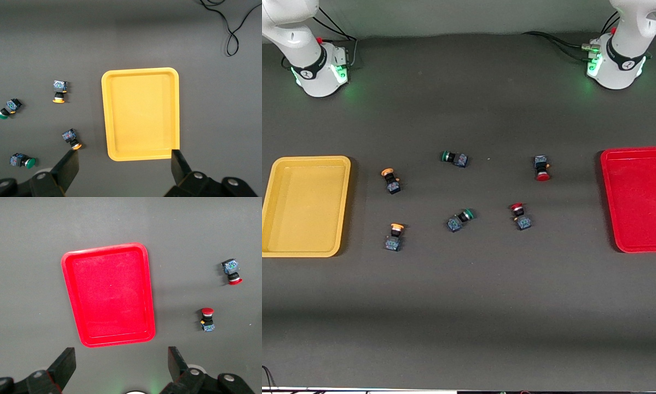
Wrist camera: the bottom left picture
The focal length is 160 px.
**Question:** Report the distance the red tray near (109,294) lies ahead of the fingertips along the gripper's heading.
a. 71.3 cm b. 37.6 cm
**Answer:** b

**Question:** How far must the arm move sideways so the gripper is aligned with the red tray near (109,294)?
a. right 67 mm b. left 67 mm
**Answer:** b

